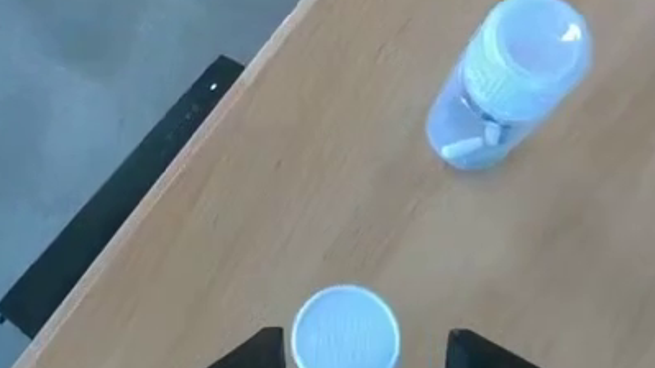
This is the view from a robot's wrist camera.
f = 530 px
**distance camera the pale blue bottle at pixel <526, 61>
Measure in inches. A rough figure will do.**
6 in

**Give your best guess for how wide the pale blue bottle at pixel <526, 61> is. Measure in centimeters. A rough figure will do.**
3 cm

